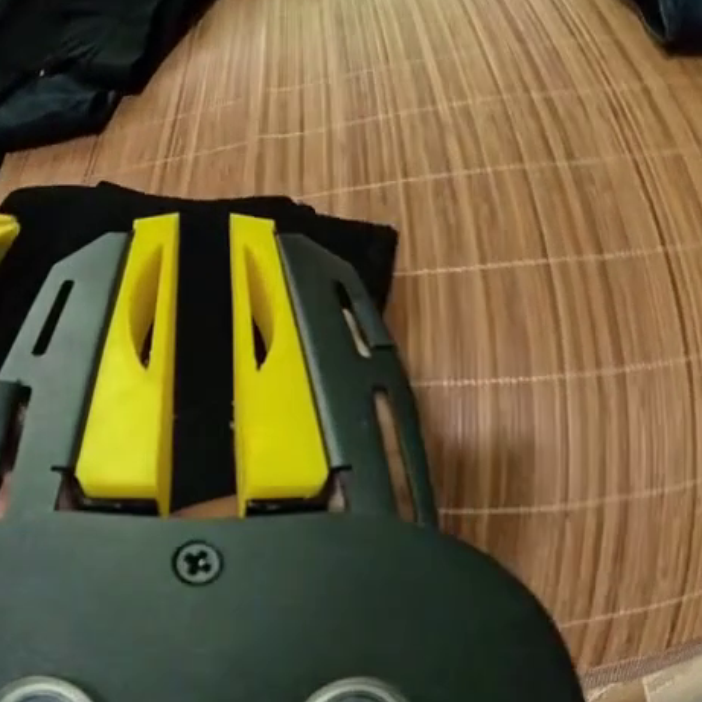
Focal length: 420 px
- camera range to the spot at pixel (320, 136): 33.9 centimetres
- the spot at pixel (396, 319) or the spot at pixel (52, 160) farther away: the spot at pixel (52, 160)
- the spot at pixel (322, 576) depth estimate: 5.4 centimetres
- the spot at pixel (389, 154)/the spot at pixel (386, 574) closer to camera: the spot at pixel (386, 574)
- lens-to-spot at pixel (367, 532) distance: 6.0 centimetres
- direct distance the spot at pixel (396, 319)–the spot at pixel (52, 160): 47.1 centimetres
